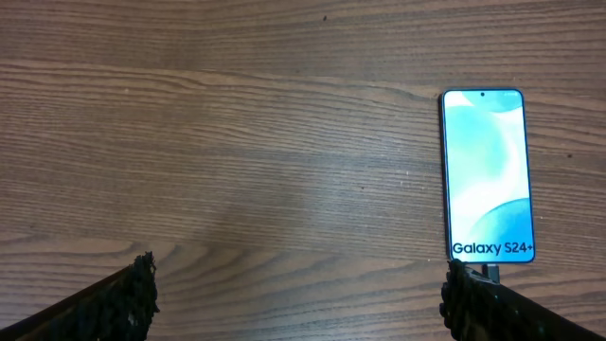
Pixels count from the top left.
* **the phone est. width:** 8 centimetres.
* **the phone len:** 16 centimetres.
